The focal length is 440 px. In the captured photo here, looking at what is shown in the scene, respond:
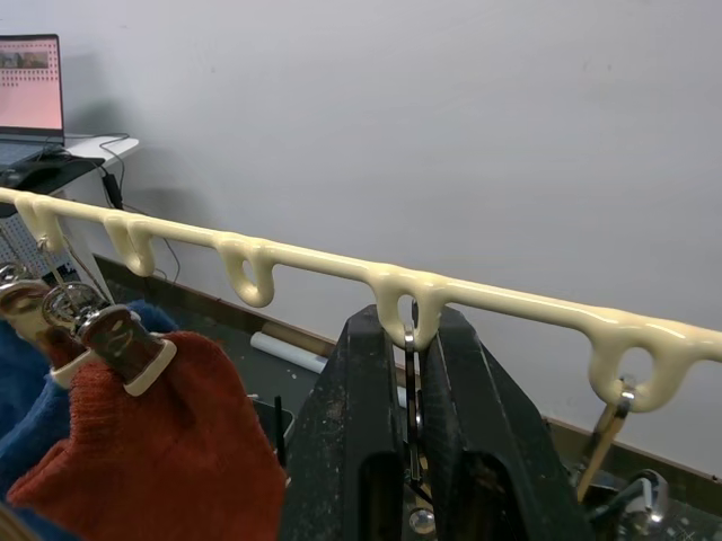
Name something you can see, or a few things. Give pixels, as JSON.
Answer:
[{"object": "small metal clip", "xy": [414, 452]}]

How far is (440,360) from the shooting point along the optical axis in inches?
3.00

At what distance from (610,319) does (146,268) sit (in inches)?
4.15

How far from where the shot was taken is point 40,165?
84.0 centimetres

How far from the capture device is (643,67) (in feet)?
1.761

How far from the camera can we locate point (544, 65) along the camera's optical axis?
58.6 centimetres

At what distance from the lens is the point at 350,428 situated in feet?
0.204

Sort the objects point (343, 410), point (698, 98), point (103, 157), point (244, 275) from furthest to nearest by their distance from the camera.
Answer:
point (103, 157)
point (698, 98)
point (244, 275)
point (343, 410)

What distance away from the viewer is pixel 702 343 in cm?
7.1

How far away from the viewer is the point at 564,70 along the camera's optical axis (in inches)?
22.76

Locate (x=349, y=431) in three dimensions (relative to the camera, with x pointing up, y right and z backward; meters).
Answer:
(-0.022, -0.001, -0.062)

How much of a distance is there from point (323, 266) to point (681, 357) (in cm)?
6.5

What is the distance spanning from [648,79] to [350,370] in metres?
0.647

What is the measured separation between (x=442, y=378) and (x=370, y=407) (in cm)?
1.4

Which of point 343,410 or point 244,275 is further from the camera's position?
point 244,275

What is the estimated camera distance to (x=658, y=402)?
7.7cm

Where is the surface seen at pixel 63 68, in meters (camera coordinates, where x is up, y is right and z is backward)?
(0.483, -0.692, -1.033)

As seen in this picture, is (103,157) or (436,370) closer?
(436,370)
